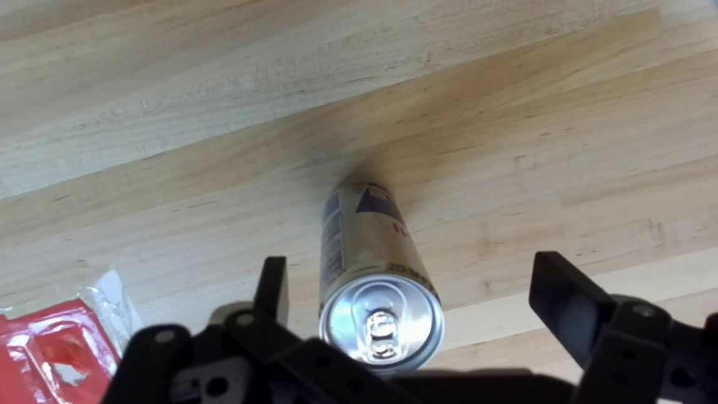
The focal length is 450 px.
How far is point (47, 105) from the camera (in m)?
0.288
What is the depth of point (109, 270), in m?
0.329
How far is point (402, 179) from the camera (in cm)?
30.4
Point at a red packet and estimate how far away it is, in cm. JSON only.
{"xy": [33, 362], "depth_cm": 35.6}
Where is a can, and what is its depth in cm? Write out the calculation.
Location: (382, 313)
Edges: (320, 278), (430, 280)
Size in the image = √((430 − 320)² + (280 − 278)²) = 110 px
Actual size ≈ 5.0 cm
Depth = focal length × actual size ÷ size in the image = 450 × 5.0 ÷ 110 = 20.5 cm
